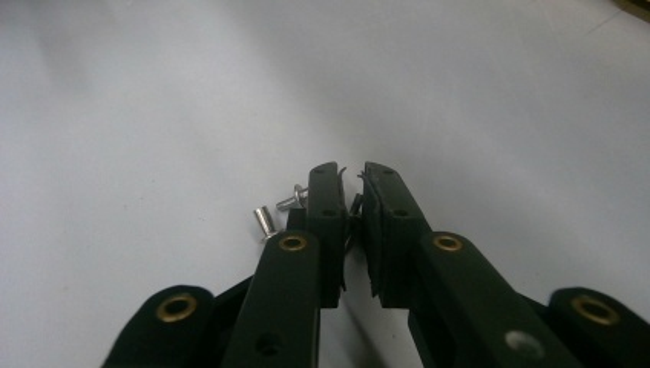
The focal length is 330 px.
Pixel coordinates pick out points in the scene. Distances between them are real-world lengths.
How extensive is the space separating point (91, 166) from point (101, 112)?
0.091 feet

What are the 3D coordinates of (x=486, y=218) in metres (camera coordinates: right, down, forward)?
(0.055, 0.012, 0.112)

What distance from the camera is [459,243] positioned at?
0.236 ft

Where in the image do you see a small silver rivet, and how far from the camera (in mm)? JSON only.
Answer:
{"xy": [264, 223], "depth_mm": 111}

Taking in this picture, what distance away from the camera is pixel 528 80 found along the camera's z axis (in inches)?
5.61

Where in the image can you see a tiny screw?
(288, 201)

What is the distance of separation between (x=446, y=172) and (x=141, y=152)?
0.116 m

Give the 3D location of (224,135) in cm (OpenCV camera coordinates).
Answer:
(-4.0, -1.9, 13.2)

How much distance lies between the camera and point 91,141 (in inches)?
5.21

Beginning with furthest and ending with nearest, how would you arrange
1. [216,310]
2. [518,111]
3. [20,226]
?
[518,111]
[20,226]
[216,310]

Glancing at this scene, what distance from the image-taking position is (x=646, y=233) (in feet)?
0.351

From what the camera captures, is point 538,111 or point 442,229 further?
point 538,111

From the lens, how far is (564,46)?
15.2 centimetres

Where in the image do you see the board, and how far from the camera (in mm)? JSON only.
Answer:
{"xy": [350, 180], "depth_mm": 101}

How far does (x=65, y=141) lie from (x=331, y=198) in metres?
0.118

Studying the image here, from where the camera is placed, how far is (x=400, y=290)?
0.079 metres

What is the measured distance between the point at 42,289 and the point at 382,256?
0.105m

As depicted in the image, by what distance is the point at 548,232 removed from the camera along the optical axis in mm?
108

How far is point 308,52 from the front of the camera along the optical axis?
0.156 meters
